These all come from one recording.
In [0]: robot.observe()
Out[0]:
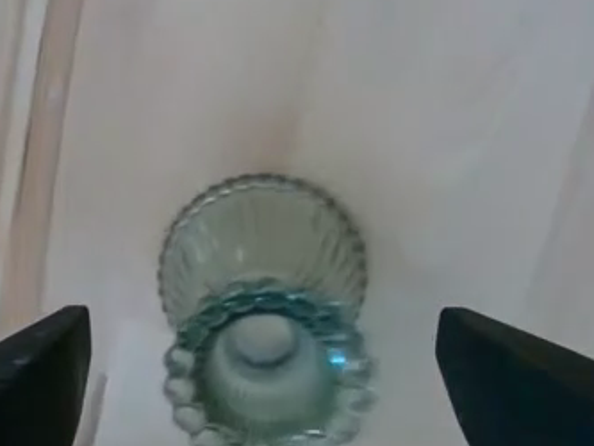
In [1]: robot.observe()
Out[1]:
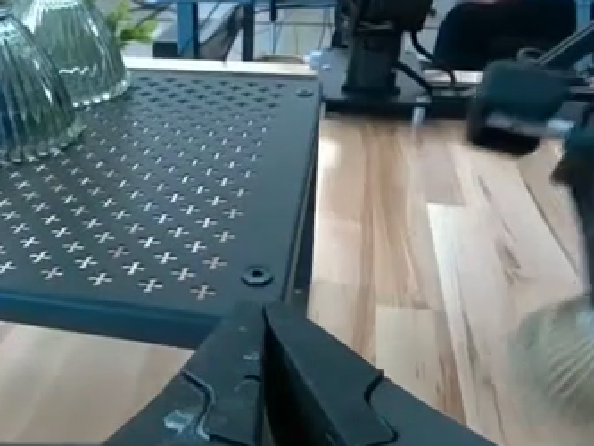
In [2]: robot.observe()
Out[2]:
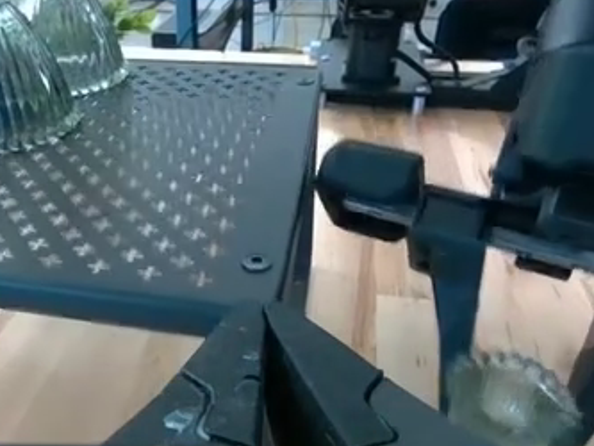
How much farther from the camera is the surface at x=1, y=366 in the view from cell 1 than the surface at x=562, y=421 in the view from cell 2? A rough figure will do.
10 cm
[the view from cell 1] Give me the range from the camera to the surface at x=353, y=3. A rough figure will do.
65 cm
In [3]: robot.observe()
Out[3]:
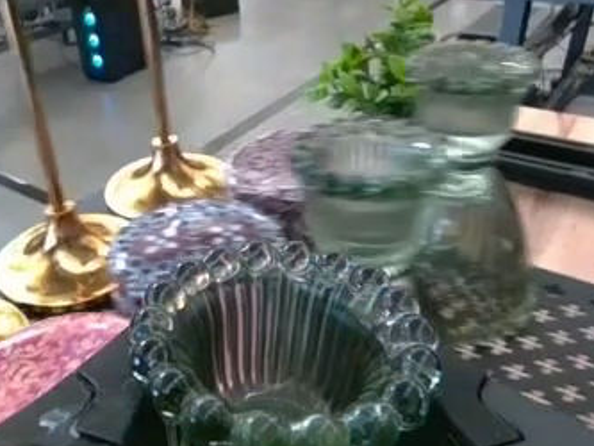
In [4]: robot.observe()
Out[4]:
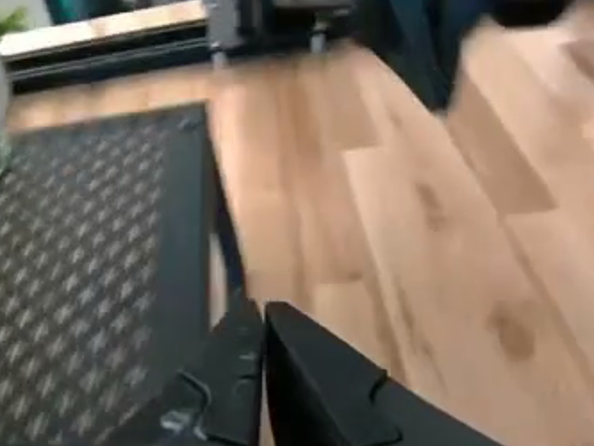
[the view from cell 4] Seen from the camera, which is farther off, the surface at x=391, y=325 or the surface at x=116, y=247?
the surface at x=391, y=325
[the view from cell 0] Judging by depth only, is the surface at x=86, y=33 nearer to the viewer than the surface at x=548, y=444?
no
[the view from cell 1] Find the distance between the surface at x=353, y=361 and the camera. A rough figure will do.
8 cm
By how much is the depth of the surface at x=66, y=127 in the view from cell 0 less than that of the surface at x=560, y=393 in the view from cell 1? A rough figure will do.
15 cm
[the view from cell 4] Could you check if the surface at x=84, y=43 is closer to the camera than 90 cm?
yes
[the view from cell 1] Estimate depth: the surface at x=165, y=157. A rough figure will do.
25 cm
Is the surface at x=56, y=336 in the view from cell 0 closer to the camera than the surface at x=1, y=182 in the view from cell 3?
yes
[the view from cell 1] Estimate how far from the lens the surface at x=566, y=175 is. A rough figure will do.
33 cm
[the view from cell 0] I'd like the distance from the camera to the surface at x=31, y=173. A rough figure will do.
19 cm
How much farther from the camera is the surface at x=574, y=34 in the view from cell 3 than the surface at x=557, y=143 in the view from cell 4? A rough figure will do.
189 cm
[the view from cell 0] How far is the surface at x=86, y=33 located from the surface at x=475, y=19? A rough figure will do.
13 cm
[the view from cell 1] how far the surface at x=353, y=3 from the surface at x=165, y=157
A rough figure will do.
46 cm
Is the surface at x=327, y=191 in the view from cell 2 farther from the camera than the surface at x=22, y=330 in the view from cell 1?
no
